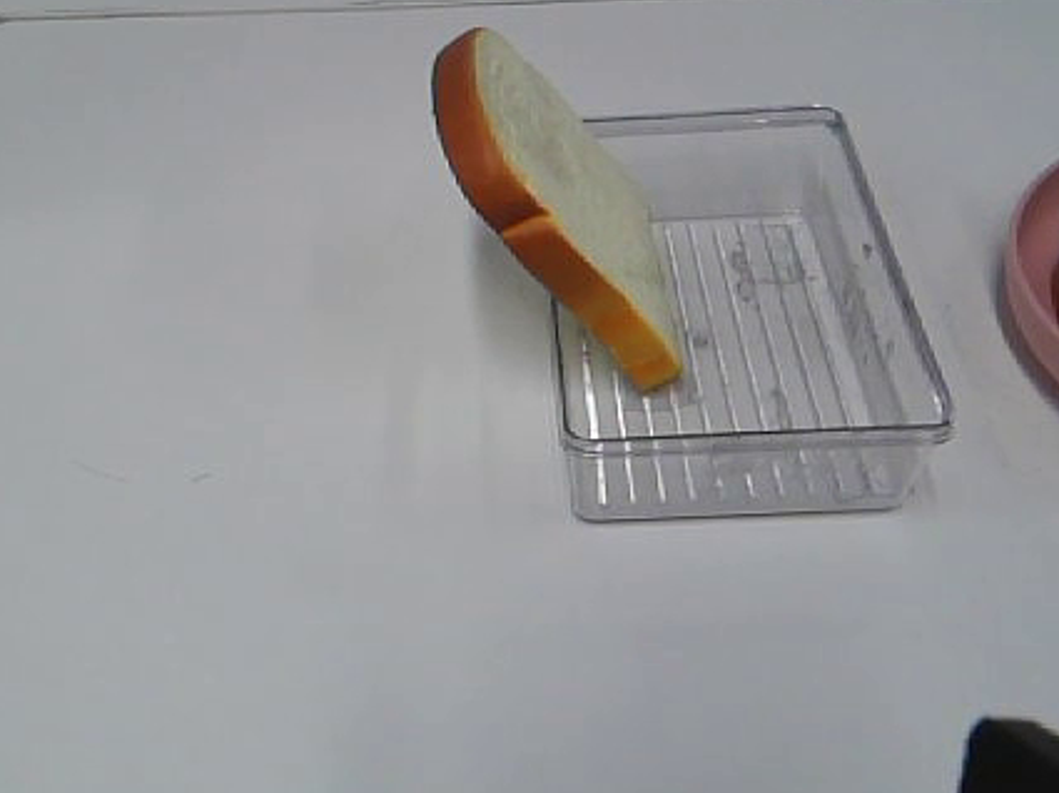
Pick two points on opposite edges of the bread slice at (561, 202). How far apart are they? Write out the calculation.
True size ~ 14.3 cm
Endpoints: (437, 57), (679, 339)
Apparent size = sqrt((679 - 437)**2 + (339 - 57)**2) = 372 px
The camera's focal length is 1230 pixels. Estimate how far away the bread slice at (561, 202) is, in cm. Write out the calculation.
Depth = focal length * true size / apparent size = 1230 * 14.3 / 372 = 47.3 cm
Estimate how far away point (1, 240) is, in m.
0.575
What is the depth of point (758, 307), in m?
0.526
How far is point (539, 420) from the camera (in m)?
0.489
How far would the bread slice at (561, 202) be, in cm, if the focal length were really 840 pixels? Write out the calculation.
Depth = focal length * true size / apparent size = 840 * 14.3 / 372 = 32.3 cm
